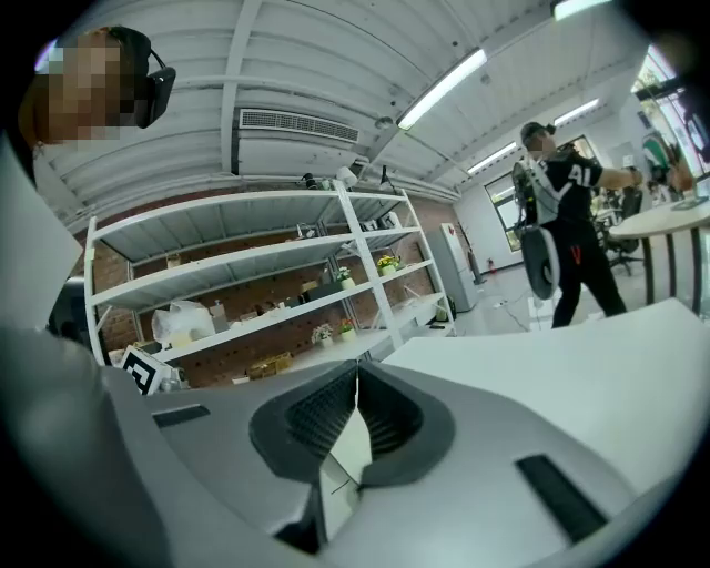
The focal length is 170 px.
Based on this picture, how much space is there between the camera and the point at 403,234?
204.9cm

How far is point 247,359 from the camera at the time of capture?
124.4 centimetres

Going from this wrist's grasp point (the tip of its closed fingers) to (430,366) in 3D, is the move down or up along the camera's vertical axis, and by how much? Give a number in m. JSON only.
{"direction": "down", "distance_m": 0.169}

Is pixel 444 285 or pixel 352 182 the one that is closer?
pixel 352 182

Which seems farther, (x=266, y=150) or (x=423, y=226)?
(x=423, y=226)

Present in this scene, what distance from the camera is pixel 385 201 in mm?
1812

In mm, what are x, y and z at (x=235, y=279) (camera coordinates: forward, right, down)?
(1249, -1034, -11)

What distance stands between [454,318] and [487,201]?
3.824 metres

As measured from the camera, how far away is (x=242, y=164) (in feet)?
4.281

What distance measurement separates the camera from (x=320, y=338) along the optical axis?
1.388 meters

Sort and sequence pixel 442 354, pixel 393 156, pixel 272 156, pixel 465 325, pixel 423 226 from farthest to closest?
pixel 423 226, pixel 393 156, pixel 465 325, pixel 272 156, pixel 442 354

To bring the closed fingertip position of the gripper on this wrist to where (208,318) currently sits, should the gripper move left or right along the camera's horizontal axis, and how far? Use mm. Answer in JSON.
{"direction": "left", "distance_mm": 870}

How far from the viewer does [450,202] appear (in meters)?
4.452

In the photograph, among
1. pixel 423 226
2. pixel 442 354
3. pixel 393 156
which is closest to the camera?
pixel 442 354

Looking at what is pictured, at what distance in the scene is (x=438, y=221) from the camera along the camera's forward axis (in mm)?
3745

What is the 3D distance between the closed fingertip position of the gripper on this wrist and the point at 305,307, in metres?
0.959

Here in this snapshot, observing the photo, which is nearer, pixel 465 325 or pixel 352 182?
pixel 352 182

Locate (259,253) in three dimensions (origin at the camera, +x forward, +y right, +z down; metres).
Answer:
(0.924, -0.593, -0.162)

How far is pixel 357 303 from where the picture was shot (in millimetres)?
1992

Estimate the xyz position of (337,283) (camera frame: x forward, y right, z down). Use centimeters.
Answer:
(119.0, -13.8, 2.2)

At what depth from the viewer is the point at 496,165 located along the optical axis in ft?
10.315

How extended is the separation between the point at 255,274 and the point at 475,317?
2.748m

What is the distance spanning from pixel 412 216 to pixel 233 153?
2.155m

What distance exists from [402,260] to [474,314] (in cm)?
140.3

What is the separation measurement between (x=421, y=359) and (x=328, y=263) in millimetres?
1555

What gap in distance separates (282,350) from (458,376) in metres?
1.515

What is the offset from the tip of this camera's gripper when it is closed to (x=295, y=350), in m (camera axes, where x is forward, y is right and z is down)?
(1.383, -0.582, 0.616)
